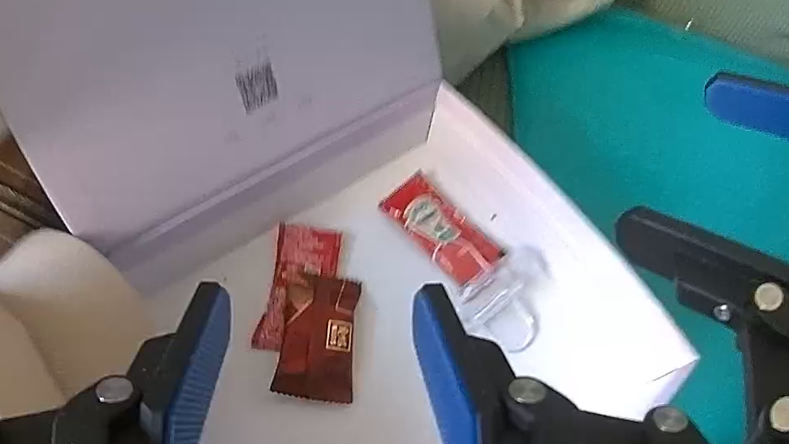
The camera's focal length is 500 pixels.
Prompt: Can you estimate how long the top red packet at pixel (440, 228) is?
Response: approximately 7.3 centimetres

